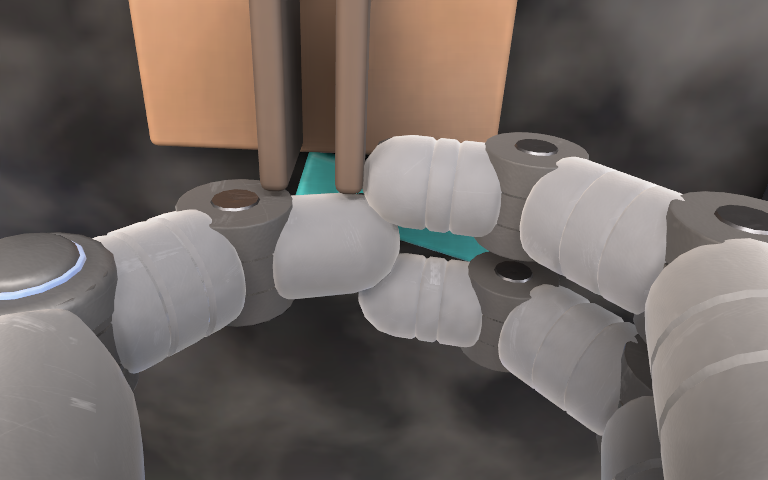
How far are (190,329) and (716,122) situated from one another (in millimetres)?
142

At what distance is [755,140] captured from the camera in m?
0.156

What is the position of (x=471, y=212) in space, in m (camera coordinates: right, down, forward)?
(0.018, -0.006, 0.117)

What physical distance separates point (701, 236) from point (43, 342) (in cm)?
9.5

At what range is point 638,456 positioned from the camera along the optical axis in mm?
90

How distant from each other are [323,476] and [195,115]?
0.147 meters

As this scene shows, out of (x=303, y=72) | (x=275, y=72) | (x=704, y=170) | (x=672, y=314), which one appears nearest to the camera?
(x=672, y=314)

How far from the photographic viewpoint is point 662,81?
14.8 cm

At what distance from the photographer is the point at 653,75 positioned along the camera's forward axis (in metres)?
0.147

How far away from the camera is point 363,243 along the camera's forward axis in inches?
4.80

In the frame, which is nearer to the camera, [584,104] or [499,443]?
[584,104]

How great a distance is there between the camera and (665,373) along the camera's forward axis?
72 millimetres

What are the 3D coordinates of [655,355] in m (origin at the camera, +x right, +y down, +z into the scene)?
(0.038, 0.016, 0.079)

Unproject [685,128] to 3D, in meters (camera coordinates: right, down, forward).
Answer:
(0.081, -0.030, 0.154)

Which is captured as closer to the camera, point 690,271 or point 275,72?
point 690,271

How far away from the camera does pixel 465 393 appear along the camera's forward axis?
0.657ft

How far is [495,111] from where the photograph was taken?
5.65 inches

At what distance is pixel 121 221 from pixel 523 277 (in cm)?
11.5

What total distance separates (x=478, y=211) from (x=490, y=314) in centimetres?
2.6

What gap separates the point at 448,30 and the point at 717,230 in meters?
0.076

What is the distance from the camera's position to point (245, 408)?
0.667 feet

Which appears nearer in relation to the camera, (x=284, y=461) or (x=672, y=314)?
(x=672, y=314)

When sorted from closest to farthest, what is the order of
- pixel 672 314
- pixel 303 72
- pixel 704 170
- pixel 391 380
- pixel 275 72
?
1. pixel 672 314
2. pixel 275 72
3. pixel 303 72
4. pixel 704 170
5. pixel 391 380
